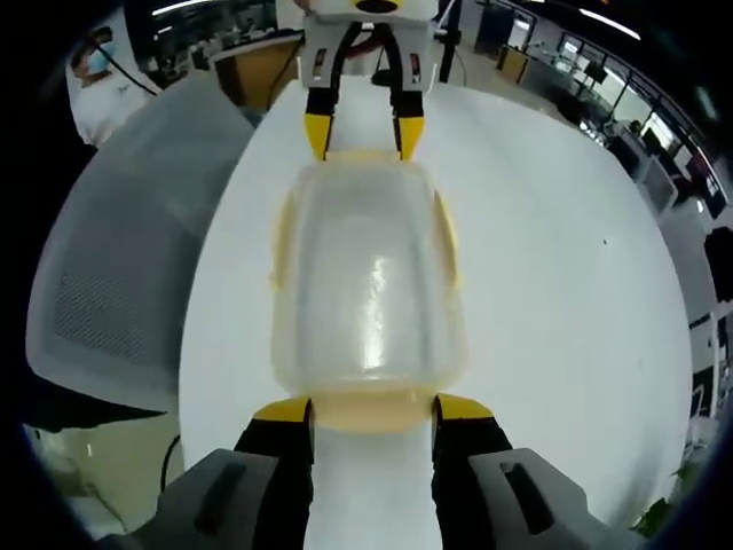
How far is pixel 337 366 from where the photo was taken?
0.159 metres

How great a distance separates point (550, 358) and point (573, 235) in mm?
200

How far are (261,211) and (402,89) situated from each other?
0.195 meters

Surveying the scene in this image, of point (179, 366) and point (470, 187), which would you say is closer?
point (179, 366)

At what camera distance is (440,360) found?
16.9 centimetres

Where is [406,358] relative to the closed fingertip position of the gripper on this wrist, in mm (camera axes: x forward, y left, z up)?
(36, -14, 2)

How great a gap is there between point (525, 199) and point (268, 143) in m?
0.387

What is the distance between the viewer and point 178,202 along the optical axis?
22.1 cm

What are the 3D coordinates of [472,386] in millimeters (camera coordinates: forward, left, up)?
(183, -88, -91)

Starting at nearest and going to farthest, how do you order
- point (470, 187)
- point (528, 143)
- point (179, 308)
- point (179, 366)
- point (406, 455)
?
point (406, 455)
point (179, 366)
point (179, 308)
point (470, 187)
point (528, 143)

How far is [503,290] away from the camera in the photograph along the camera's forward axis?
22.1cm

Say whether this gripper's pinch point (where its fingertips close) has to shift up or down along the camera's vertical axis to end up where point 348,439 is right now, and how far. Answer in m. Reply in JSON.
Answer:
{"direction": "down", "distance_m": 0.070}

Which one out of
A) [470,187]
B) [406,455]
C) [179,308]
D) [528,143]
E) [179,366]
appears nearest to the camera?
[406,455]

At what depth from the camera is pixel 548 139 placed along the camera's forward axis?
1.280 ft

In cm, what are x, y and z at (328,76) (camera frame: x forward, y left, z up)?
(12.9, 3.1, 15.2)

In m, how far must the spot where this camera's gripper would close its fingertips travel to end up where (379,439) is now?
0.079

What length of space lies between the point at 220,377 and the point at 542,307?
12.95 inches

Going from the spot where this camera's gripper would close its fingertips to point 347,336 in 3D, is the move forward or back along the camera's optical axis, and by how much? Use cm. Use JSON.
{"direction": "forward", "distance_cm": 4.1}

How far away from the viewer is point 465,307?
212 millimetres

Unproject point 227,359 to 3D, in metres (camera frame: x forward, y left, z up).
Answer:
(0.184, 0.129, -0.070)

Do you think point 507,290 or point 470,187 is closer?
point 507,290

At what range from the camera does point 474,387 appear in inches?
7.18

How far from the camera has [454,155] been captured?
0.306 m

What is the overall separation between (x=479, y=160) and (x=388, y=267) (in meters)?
0.252

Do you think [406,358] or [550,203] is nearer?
[406,358]

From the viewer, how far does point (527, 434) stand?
0.529ft

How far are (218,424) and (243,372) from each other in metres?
0.059
